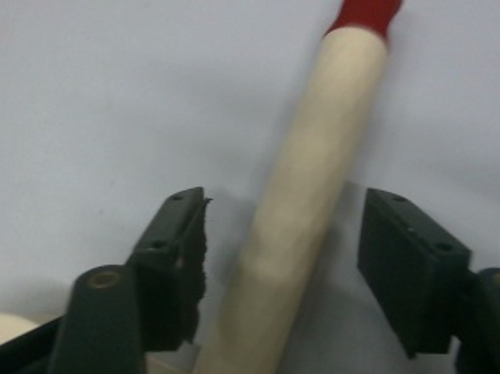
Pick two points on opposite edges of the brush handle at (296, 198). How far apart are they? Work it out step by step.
True size ≈ 2.0 cm
Edge pixels: (267, 187), (331, 211)
Apparent size = sqrt((331 - 267)^2 + (211 - 187)^2) = 68 px
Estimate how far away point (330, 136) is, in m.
0.109
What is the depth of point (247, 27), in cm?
14.6
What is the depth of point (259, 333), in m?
0.085
